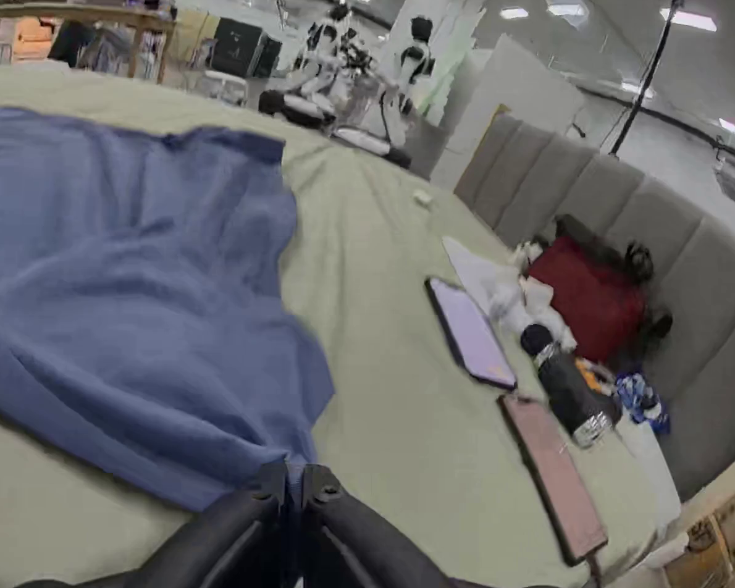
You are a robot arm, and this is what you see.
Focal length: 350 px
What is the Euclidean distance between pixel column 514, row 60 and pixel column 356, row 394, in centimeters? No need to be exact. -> About 338 centimeters.
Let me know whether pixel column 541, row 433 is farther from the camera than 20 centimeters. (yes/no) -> yes
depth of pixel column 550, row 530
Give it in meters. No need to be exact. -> Around 0.21 meters.
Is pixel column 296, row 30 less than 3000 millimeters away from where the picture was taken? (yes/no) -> no
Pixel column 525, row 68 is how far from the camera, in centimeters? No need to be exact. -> Maybe 255 centimeters.
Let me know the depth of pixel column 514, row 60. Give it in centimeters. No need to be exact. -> Maybe 251 centimeters.
